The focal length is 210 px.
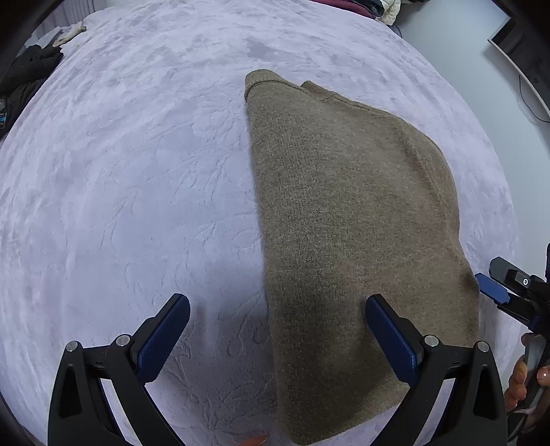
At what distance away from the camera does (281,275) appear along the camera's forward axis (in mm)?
120

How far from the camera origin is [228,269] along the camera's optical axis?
144 mm

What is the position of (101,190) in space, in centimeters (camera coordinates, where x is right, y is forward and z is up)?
(-16.1, 14.6, 4.1)

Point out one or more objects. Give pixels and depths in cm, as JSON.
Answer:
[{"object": "folded sweater", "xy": [354, 220], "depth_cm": 12.9}]

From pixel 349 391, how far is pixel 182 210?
0.569 ft

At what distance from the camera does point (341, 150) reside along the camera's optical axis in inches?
5.63

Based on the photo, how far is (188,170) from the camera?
0.160m

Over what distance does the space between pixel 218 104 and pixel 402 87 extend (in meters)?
0.297

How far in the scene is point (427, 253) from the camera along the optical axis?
0.439ft

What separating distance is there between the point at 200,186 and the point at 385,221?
140 mm

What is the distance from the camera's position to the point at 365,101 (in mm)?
208

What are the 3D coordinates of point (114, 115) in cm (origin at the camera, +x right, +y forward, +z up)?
(-19.6, 17.3, 14.5)

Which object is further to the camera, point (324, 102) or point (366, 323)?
point (324, 102)

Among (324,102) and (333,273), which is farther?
(324,102)

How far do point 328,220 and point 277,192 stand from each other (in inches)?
1.45

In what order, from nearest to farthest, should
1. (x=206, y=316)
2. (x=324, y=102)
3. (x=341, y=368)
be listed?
1. (x=341, y=368)
2. (x=206, y=316)
3. (x=324, y=102)

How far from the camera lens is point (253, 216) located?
156 millimetres

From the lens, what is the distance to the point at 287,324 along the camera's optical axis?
0.111 m
